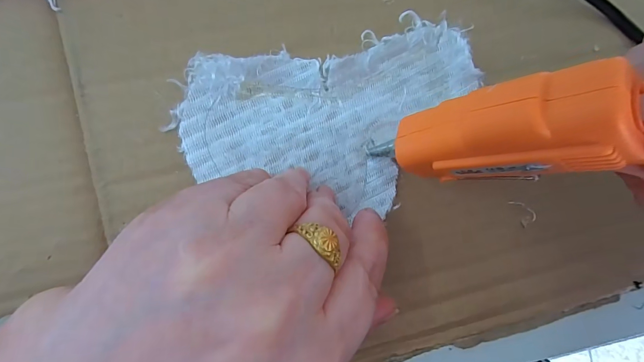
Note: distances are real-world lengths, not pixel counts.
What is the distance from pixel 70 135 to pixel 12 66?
1.50 inches

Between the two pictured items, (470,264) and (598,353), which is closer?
(470,264)

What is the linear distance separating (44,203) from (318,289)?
0.134m

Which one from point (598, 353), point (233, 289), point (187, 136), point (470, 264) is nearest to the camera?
point (233, 289)

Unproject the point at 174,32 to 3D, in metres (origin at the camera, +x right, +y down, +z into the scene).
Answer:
(-0.068, -0.069, 0.159)

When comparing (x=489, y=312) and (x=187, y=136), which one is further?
(x=489, y=312)

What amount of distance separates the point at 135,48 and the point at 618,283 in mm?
276

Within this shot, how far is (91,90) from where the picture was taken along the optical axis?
154 millimetres

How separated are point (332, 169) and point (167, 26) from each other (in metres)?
0.102

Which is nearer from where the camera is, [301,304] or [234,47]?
[301,304]

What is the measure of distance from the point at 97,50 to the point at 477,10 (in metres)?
0.190

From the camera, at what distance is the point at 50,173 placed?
15.1 cm

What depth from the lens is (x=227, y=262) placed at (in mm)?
85

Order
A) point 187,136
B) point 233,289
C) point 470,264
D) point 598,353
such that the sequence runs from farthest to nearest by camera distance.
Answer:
1. point 598,353
2. point 470,264
3. point 187,136
4. point 233,289

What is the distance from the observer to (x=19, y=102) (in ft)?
0.494

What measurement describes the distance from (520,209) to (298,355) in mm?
146

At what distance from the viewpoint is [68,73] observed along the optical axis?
0.507 ft

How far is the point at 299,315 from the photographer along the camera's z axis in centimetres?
8.9

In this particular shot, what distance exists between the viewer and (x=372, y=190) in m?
0.168

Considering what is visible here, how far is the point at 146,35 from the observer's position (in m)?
0.157

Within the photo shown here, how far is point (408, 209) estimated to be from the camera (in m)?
0.174

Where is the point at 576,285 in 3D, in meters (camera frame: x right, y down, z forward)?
(0.137, 0.056, 0.188)

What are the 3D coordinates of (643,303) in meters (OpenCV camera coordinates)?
(0.182, 0.069, 0.198)
